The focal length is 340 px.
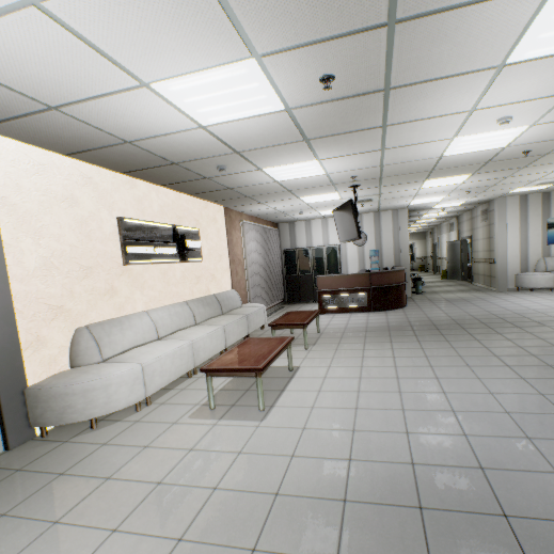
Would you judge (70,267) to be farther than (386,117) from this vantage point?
Yes

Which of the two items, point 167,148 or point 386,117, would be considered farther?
point 167,148

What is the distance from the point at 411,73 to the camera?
3189 millimetres

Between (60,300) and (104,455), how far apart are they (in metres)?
2.05

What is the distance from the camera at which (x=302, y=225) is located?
13.9 metres

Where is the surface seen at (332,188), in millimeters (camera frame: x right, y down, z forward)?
(1290, -2005, 7985)

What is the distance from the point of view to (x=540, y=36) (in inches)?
110

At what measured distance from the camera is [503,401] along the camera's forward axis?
11.6 ft

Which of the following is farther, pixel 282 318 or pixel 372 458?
pixel 282 318

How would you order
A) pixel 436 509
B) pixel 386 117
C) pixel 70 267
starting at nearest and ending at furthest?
1. pixel 436 509
2. pixel 386 117
3. pixel 70 267

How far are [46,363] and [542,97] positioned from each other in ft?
21.4

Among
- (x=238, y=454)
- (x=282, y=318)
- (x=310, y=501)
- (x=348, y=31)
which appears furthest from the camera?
(x=282, y=318)

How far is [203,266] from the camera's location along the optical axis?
25.9 ft

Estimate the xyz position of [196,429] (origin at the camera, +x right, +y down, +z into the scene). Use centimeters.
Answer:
(-86, 165, 359)

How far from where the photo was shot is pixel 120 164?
512 cm

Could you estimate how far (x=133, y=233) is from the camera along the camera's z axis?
18.6ft

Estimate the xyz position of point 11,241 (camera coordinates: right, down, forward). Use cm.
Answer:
(-288, -37, 384)

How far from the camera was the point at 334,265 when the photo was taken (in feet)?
42.9

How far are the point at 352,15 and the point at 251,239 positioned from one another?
27.5 feet

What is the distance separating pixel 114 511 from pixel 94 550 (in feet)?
1.12

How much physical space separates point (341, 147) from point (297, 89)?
77.3 inches

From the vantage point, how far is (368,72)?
10.2 ft

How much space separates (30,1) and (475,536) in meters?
4.04
